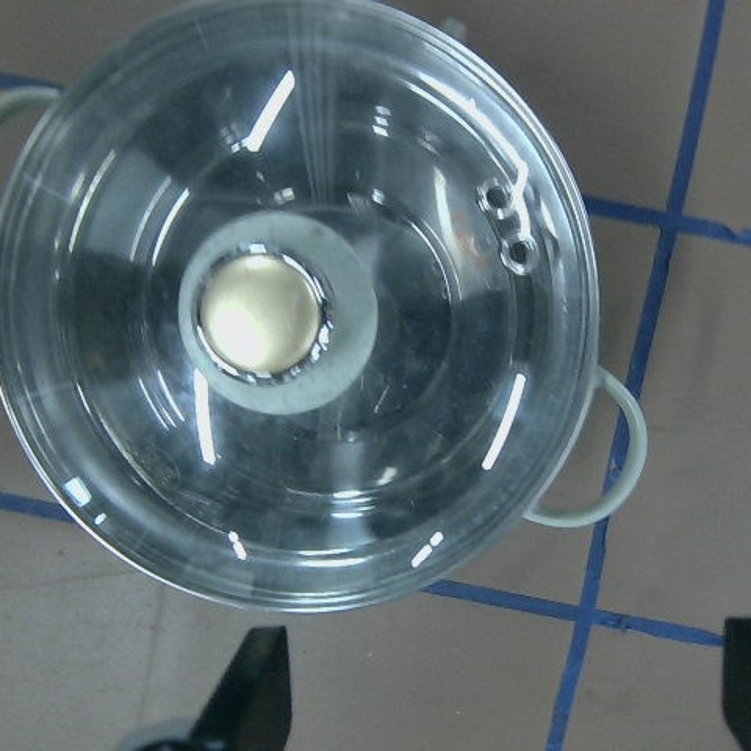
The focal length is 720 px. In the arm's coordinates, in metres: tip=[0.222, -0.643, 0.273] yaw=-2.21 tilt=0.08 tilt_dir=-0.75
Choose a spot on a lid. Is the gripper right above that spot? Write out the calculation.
Lid: pixel (293, 285)
Spot straight below the gripper: (475, 508)
Offset right in the image ≈ -0.059 m
Offset up in the image ≈ 0.087 m
Image right, in the arm's axes = (cos(yaw), sin(yaw)) = (cos(-2.21), sin(-2.21)) = (-0.597, -0.803)
Image up, in the arm's axes = (-sin(yaw), cos(yaw)) = (0.803, -0.597)
Move = offset right · image right + offset up · image up = -0.059 · (-0.597, -0.803) + 0.087 · (0.803, -0.597) = (0.105, -0.005) m
Target = tip + move = (0.222, -0.643) + (0.105, -0.005) = (0.327, -0.648) m
Distance to move = √(0.105² + (-0.005)²) = 0.105 m
Lined up (within 0.02 m)? 0.105 ≥ 0.02, so no
